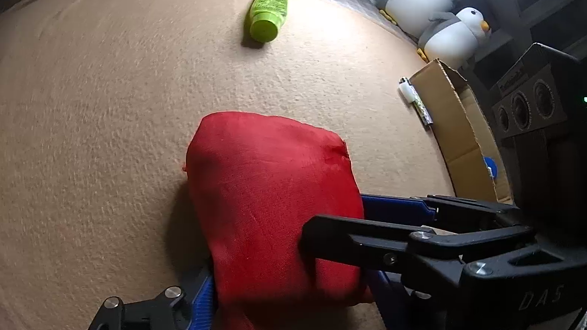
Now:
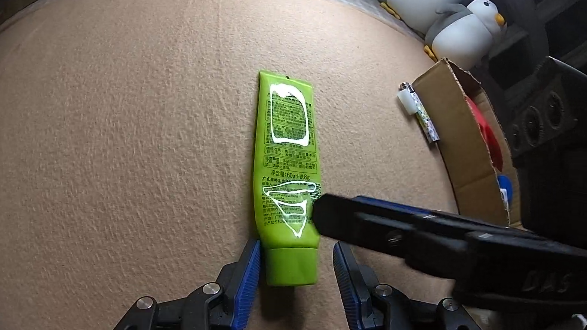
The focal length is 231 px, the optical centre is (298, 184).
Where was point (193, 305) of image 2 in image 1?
on the gripper
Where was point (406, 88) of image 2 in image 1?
[405, 81]
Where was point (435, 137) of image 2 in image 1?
[429, 121]
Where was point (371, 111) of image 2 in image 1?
[381, 96]
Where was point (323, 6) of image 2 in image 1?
[336, 11]
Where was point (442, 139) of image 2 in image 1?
[435, 122]
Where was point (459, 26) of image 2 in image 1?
[448, 32]
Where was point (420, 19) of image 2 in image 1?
[414, 25]
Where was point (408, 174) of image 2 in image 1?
[410, 145]
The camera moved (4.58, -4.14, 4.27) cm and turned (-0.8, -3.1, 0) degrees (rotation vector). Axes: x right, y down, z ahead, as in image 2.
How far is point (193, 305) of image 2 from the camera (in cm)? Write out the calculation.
In image 1: it moves with the camera, so can't triangulate
Estimated depth: about 6.5 cm
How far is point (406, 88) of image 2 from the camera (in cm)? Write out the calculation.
In image 1: (405, 81)
Lens distortion: too large to triangulate
Estimated depth: about 24.3 cm
